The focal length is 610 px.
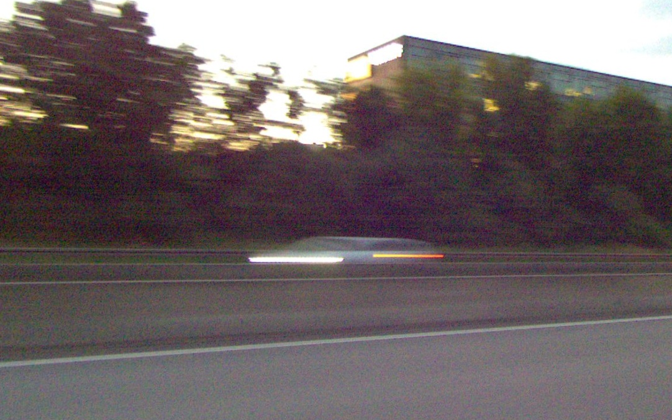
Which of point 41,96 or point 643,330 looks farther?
point 41,96

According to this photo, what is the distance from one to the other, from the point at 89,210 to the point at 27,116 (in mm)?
8249

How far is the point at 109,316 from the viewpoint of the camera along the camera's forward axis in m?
8.46

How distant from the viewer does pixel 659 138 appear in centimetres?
5186

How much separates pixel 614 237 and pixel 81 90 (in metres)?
40.5

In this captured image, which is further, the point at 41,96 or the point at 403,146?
the point at 403,146

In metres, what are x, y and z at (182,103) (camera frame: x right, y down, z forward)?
(-7.79, -5.21, 32.76)

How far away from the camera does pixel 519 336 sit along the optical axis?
374 inches

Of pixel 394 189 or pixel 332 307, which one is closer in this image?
pixel 332 307

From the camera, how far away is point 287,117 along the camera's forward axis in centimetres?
4321

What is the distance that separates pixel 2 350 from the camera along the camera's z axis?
779 centimetres

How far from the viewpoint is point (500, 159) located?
46.9m

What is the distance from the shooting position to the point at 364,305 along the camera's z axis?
10059 mm

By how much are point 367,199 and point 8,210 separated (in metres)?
20.1

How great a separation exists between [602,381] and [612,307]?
6.84 m

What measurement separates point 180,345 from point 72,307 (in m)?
1.43

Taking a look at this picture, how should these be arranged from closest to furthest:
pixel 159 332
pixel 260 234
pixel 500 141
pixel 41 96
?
pixel 159 332
pixel 41 96
pixel 260 234
pixel 500 141

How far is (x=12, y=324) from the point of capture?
7.98m

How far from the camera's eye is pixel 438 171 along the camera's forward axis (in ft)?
135

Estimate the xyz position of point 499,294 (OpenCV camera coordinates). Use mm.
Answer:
(3108, 1544, 11325)

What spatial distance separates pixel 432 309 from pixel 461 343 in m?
1.73

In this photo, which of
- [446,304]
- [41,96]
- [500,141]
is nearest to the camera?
[446,304]

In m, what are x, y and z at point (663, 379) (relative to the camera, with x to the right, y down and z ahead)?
(3.69, 1.82, 6.46)
